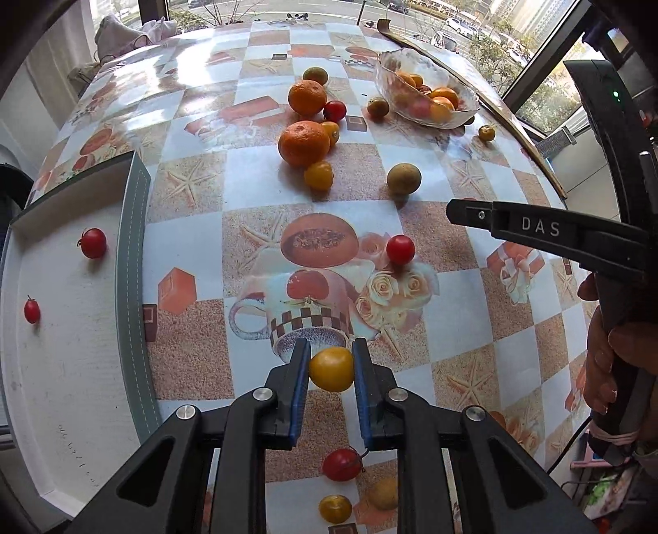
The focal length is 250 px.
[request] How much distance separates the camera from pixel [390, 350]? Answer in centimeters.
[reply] 15.8 centimeters
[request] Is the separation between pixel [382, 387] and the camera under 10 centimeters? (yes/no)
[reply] yes
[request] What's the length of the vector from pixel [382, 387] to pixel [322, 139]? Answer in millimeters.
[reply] 161 millimeters
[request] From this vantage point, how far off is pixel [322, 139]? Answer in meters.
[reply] 0.161 meters
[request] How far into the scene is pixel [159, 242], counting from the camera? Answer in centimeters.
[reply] 15.0 centimeters
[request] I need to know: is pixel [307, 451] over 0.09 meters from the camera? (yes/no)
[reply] yes
